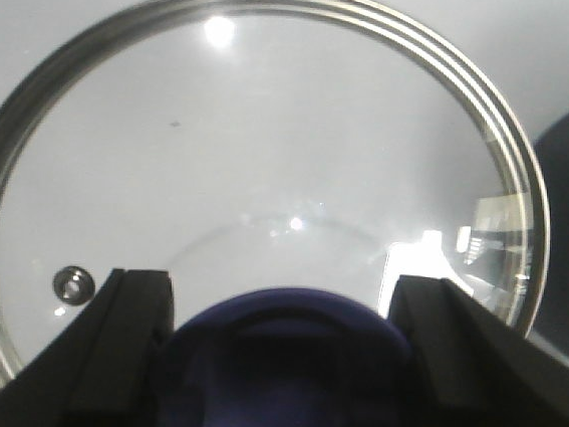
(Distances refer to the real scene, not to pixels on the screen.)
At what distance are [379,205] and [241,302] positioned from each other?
200 mm

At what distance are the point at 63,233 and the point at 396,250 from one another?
0.189 metres

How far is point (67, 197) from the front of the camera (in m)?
0.274

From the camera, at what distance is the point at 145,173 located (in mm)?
273

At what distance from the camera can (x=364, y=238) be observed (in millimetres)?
284

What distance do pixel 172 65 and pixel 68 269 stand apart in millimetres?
129

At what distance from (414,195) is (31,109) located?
0.198 meters

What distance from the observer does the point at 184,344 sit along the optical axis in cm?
9.2

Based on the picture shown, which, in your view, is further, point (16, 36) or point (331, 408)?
point (16, 36)

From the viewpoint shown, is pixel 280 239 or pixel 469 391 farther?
pixel 280 239

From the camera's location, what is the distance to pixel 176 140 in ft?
0.887

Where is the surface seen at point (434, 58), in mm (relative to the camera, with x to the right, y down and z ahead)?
(53, -55, 176)

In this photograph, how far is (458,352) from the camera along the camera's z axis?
0.089m

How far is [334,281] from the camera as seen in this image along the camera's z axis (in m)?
0.287

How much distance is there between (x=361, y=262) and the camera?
0.286m

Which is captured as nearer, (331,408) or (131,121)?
(331,408)

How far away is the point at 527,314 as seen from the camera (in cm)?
18.4

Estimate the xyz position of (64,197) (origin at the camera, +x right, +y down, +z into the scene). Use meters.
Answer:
(-0.122, -0.009, 0.274)

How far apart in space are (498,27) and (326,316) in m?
0.235

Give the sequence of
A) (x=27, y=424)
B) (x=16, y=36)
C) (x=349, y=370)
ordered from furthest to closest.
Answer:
(x=16, y=36) → (x=349, y=370) → (x=27, y=424)

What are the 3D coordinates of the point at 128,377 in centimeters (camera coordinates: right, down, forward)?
(-2.5, 2.6, 8.0)

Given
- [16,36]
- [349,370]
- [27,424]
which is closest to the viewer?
[27,424]
